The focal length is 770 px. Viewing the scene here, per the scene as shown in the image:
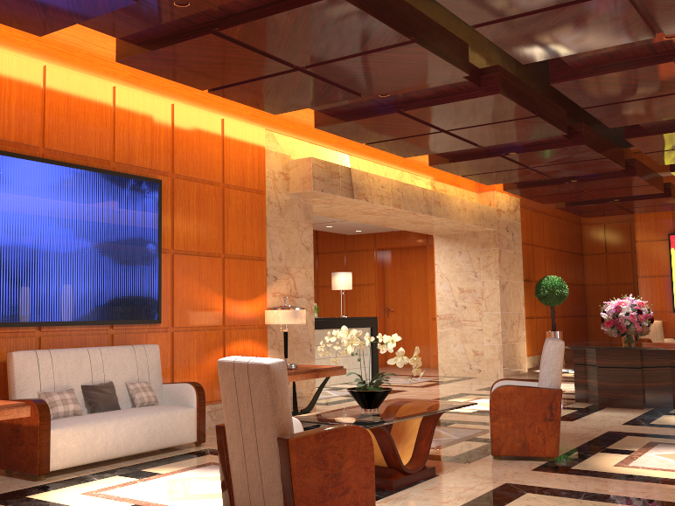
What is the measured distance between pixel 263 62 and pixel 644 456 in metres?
4.49

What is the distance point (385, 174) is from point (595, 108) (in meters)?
4.28

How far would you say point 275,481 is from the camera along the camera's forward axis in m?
4.01

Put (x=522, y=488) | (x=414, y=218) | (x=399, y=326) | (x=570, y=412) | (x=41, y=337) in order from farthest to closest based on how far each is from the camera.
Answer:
(x=399, y=326), (x=414, y=218), (x=570, y=412), (x=41, y=337), (x=522, y=488)

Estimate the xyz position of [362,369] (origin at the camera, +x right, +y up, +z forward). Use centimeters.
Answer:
(45, -210, 1412)

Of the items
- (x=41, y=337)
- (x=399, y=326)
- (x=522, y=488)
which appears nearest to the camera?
(x=522, y=488)

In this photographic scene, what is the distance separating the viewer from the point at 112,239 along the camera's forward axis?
7.20m

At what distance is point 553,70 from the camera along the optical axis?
7242mm

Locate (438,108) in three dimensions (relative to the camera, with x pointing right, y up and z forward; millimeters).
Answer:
(1035, 1484, 7993)

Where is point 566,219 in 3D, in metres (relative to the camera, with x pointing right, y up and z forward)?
(5.73, 0.84, 19.75)

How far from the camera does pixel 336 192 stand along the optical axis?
33.1 feet

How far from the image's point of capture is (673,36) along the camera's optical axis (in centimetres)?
637

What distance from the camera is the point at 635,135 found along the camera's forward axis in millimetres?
9615

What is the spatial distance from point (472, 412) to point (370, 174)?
3522 mm

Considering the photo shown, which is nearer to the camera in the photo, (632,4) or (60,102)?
(632,4)

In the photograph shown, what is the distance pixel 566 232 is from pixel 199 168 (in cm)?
1336

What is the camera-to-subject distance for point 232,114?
891cm

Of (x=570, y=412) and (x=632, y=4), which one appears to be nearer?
(x=632, y=4)

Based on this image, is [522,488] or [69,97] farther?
[69,97]

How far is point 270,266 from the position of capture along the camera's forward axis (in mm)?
9393

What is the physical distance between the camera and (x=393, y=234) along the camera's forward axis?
57.4 feet

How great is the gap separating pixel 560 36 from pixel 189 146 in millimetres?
4030

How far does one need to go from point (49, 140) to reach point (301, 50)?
2.42 m
